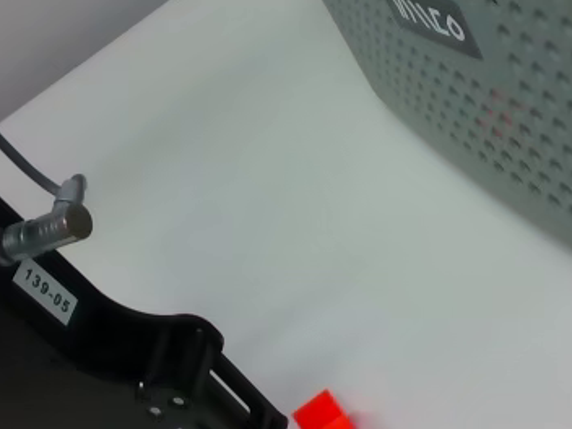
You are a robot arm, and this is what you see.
What's the length of the vector from the spot at pixel (x=252, y=57) to the spot at pixel (x=400, y=413)?
A: 19 cm B: 30 cm
B

What distance separates the spot at pixel (x=324, y=192) from the camera?
A: 90 cm B: 45 cm
B

If you measured straight from the red cube at (x=327, y=421) to the spot at pixel (x=77, y=17) with a ruler, what would you get?
A: 95 cm B: 48 cm
B

Pick the nearer of the spot at pixel (x=77, y=17) and the spot at pixel (x=400, y=413).
A: the spot at pixel (x=400, y=413) B: the spot at pixel (x=77, y=17)
A

How much is the distance from the spot at pixel (x=251, y=93) to the spot at pixel (x=121, y=134)?
A: 24 cm B: 15 cm C: 39 cm D: 9 cm
D

From the viewpoint of this shot, is the red cube at (x=327, y=421) under 40 cm away?
A: No B: Yes
B

